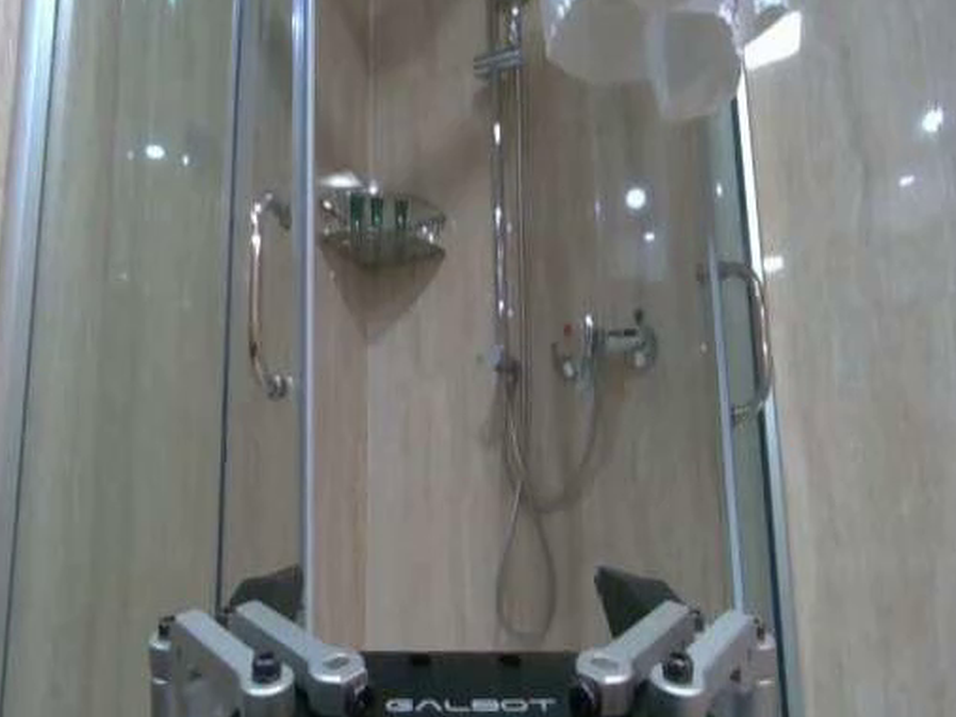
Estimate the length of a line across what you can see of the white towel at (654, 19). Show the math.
Actual size: about 23.1 cm
Edge pixels: (545, 19), (775, 19)
Size in the image = 775 - 545 = 230 px
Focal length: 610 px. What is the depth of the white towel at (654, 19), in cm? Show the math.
Depth = focal length * actual size / size in the image = 610 * 23.1 / 230 = 61.3 cm
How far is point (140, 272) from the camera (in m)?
0.700
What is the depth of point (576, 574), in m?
1.226
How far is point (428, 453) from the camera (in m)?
1.430
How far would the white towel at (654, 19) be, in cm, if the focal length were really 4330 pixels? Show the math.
Depth = focal length * actual size / size in the image = 4330 * 23.1 / 230 = 434.9 cm
